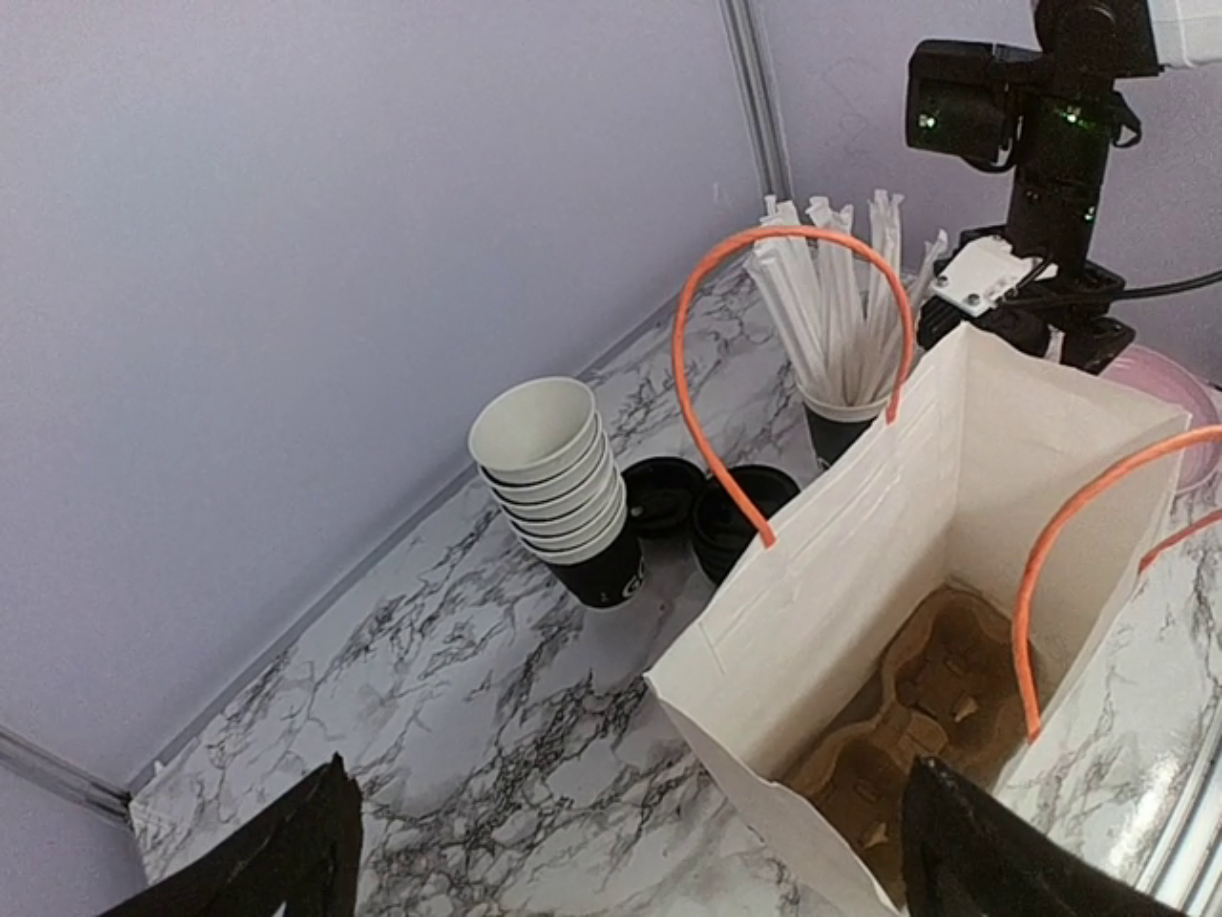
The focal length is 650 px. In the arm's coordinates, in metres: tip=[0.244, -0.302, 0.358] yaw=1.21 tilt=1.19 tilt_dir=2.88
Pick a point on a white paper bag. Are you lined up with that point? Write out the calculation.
White paper bag: at (944, 495)
Spot straight below the gripper: (771, 913)
Gap right in the image ≈ 0.131 m
Gap up in the image ≈ 0.183 m
Image right, in the arm's axes = (cos(yaw), sin(yaw)) = (cos(1.21), sin(1.21)) = (0.353, 0.936)
Image up, in the arm's axes = (-sin(yaw), cos(yaw)) = (-0.936, 0.353)
Move = gap right × image right + gap up × image up = 0.131 × (0.353, 0.936) + 0.183 × (-0.936, 0.353) = (-0.125, 0.187) m
Goal = tip + move = (0.244, -0.302) + (-0.125, 0.187) = (0.119, -0.115) m
Length of the move = √((-0.125)² + 0.187²) = 0.225 m
Lined up (within 0.02 m)? 0.225 ≥ 0.02, so no
